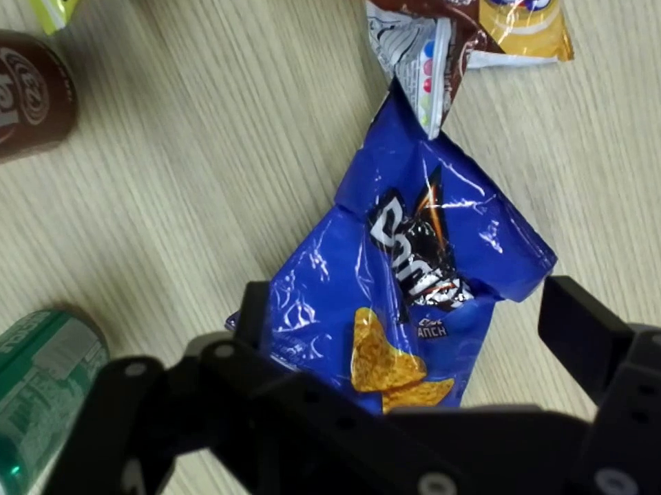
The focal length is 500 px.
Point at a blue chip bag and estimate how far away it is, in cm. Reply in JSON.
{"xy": [425, 249], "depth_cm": 20.9}
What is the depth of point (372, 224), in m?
0.20
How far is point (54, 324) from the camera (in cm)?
25.4
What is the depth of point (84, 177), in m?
0.26
